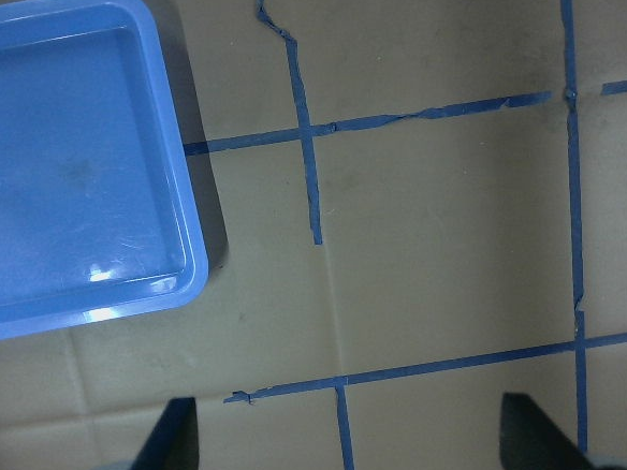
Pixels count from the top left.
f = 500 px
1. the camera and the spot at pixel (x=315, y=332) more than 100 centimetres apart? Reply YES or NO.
NO
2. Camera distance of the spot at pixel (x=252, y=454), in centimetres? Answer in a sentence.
From the lens, the spot at pixel (x=252, y=454) is about 49.4 centimetres away.
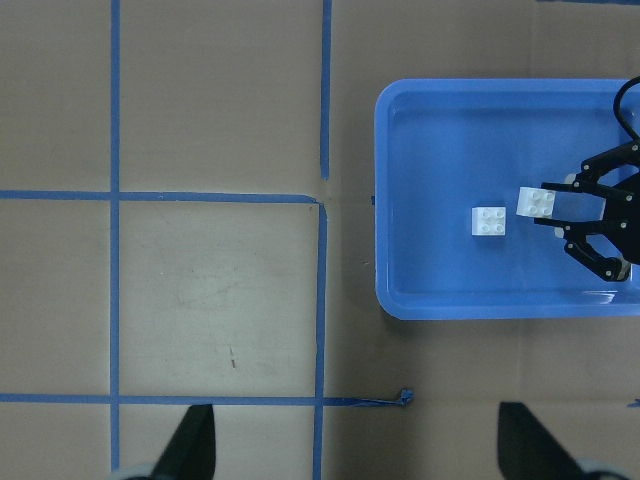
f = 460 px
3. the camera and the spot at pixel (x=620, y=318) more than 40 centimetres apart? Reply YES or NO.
YES
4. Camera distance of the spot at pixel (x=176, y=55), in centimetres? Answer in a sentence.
From the lens, the spot at pixel (x=176, y=55) is about 52.8 centimetres away.
